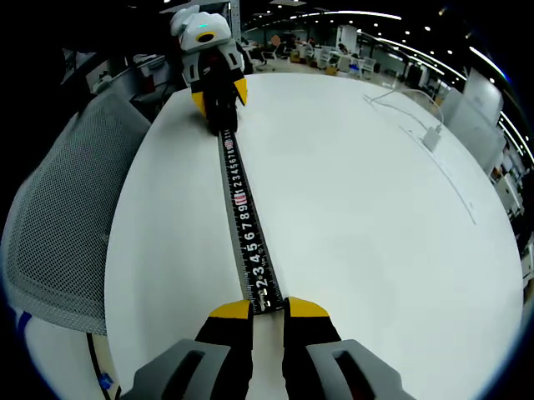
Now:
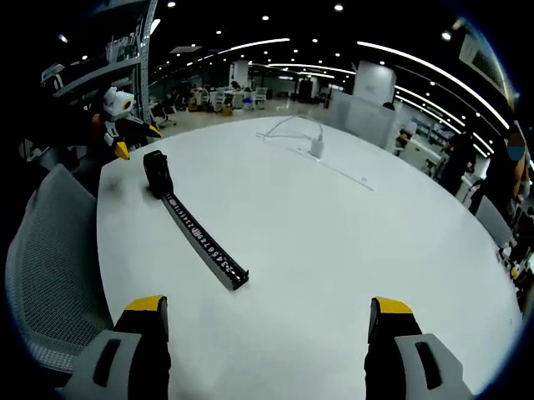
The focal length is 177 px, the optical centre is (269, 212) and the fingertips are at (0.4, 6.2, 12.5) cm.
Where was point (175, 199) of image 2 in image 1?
[233, 141]
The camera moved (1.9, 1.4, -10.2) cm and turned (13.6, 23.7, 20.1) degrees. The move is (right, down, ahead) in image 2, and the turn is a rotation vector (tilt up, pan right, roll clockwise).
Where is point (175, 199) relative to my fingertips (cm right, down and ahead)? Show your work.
Same point in image 1: (233, 141)
Lens distortion: too large to triangulate
Estimated depth ~ 28.9 cm
Right of the camera ~ -17.0 cm
Down from the camera ~ -2.4 cm
From the fingertips = (right, down, depth) - fingertips = (-17.0, -2.4, 28.9) - (0.4, 6.2, 12.5) = (-17.4, -8.6, 16.4) cm
Would closing now pinch that exact spot? no
